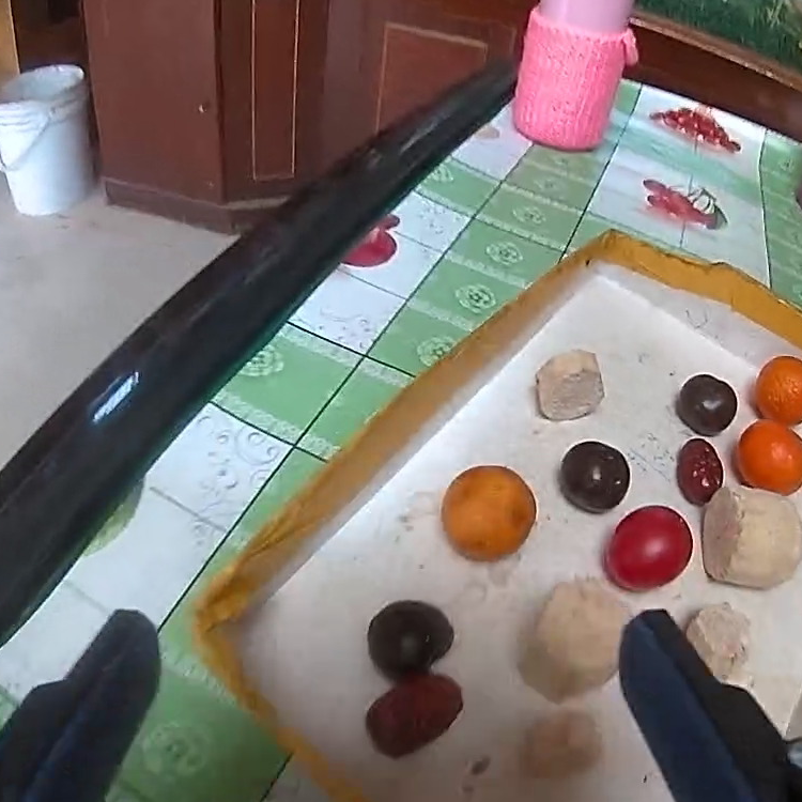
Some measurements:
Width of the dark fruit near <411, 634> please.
roughly 2.5 cm
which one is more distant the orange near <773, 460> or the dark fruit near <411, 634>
the orange
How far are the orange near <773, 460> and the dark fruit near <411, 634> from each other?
roughly 17.3 cm
